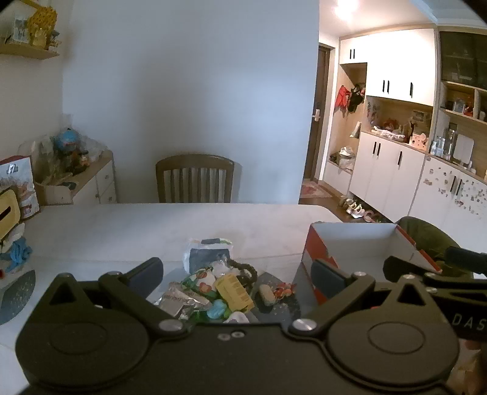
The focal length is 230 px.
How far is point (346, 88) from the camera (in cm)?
282.9
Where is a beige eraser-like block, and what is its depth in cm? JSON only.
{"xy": [265, 294], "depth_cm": 43.8}
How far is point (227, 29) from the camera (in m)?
1.119
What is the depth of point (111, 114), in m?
1.226
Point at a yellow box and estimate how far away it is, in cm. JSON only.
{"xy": [233, 291], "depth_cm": 40.5}
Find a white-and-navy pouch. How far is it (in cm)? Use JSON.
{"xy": [207, 254], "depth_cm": 52.4}
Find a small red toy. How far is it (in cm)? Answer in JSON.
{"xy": [285, 289], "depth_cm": 47.2}
